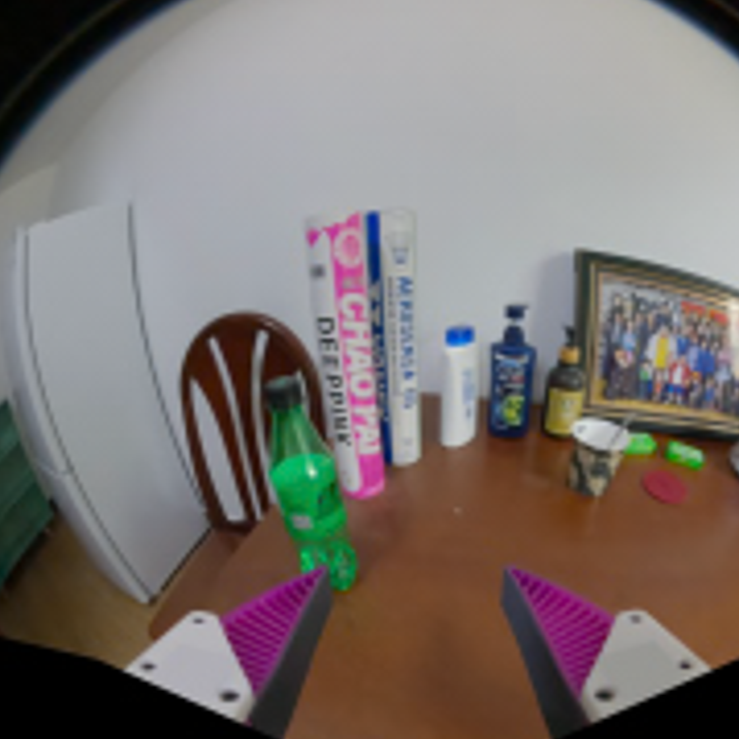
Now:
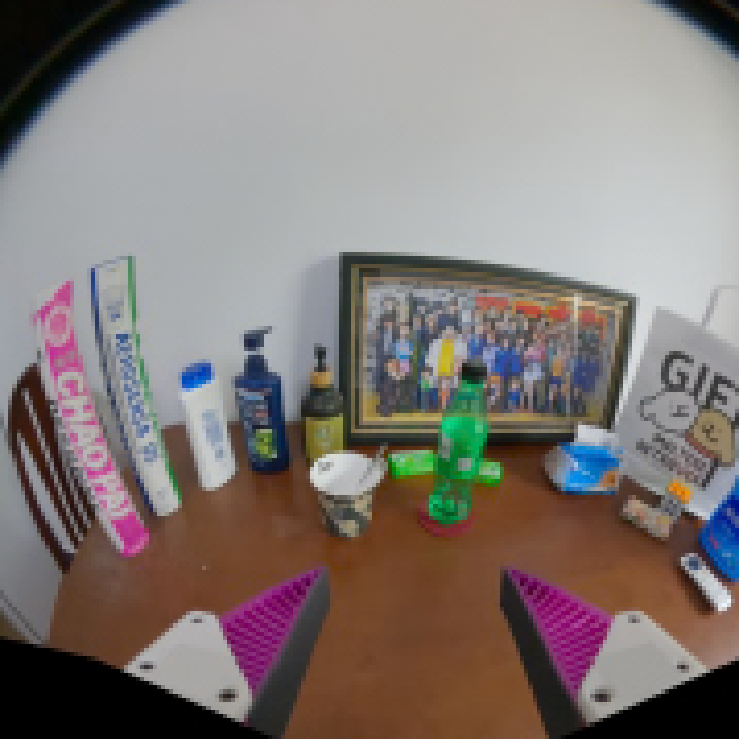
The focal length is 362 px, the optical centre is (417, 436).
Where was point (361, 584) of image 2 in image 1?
[607, 534]
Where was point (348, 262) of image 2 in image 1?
[585, 257]
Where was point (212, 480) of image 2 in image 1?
[455, 439]
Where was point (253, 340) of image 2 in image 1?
[515, 312]
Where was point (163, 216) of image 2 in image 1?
[395, 194]
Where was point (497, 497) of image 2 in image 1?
[699, 479]
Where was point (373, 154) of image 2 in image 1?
[591, 167]
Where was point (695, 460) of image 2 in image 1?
out of view
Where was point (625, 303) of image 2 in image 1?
out of view
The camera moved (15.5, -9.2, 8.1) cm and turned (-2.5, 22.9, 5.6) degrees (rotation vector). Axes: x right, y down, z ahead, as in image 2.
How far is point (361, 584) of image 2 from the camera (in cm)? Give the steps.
Match in image 1: (607, 534)
Lens distortion: too large to triangulate
Depth ≈ 43.4 cm
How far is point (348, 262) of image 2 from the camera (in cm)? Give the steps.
Match in image 1: (585, 257)
Lens distortion: too large to triangulate
Depth ≈ 53.8 cm
